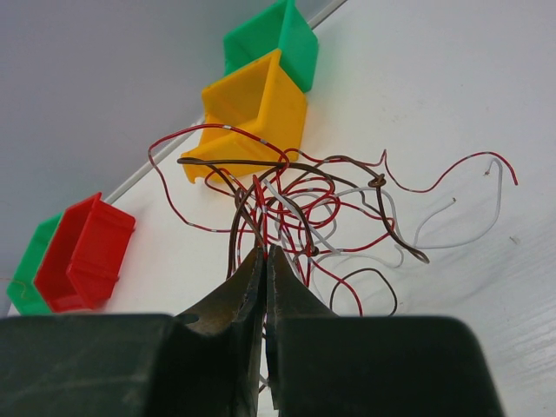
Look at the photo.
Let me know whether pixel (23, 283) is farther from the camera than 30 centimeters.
Yep.
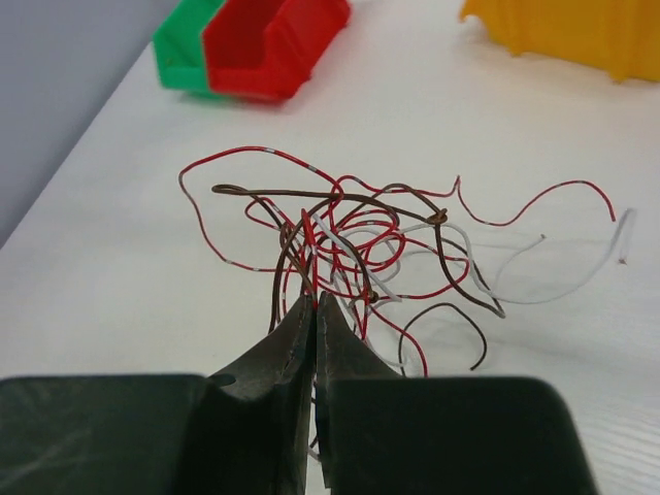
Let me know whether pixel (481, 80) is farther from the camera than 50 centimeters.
Nope.
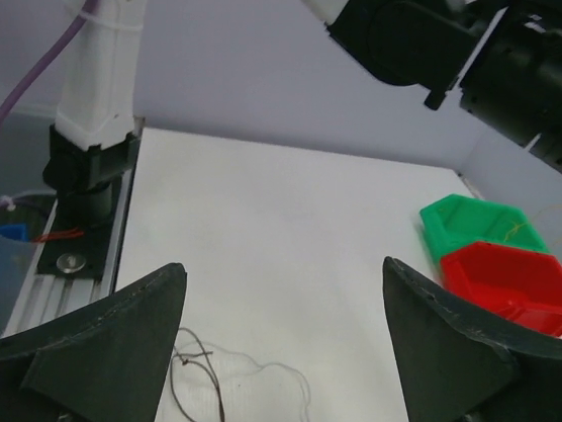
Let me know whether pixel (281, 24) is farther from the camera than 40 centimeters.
Yep.
